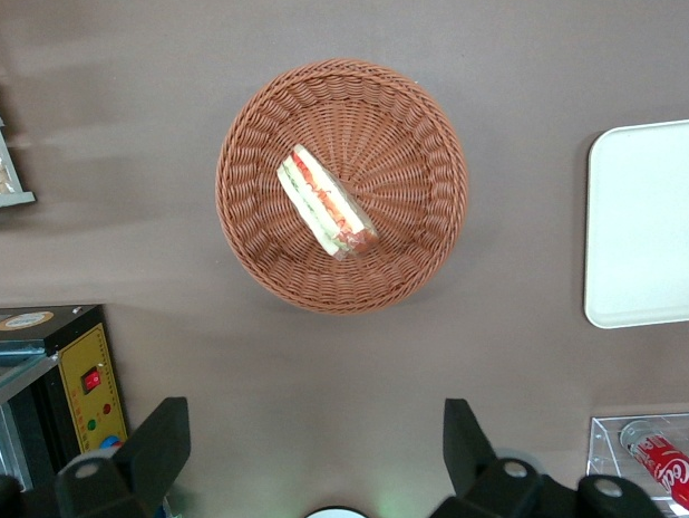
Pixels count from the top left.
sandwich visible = Y.
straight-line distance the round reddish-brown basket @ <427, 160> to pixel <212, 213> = 0.284 m.
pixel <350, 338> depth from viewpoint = 0.609 m.
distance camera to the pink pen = Not in this picture.
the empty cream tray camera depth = 0.555 m.
